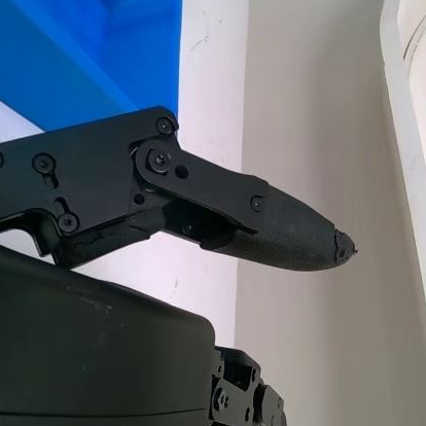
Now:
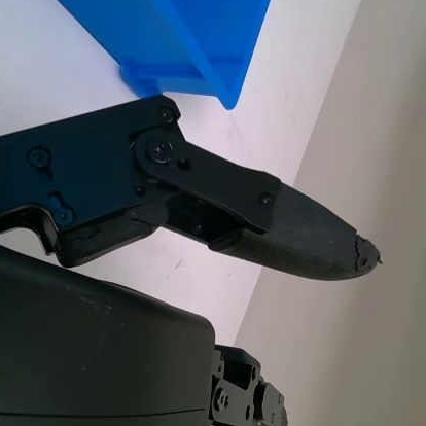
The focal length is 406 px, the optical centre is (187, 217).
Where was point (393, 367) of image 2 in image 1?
[384, 376]
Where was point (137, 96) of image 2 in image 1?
hidden
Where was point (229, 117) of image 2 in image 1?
hidden
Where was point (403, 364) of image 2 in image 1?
[392, 370]
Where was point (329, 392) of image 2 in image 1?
[335, 422]
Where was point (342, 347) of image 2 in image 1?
[332, 372]
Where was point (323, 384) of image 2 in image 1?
[327, 415]
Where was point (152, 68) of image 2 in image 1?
hidden
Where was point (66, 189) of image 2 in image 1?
moved
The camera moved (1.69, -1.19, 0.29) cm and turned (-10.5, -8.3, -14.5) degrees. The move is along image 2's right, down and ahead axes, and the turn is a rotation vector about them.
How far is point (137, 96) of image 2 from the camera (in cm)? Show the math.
In image 1: hidden, so can't triangulate
Estimated depth ≈ 29.0 cm
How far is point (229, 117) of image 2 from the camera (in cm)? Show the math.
In image 1: hidden, so can't triangulate
Estimated depth ≈ 41.2 cm
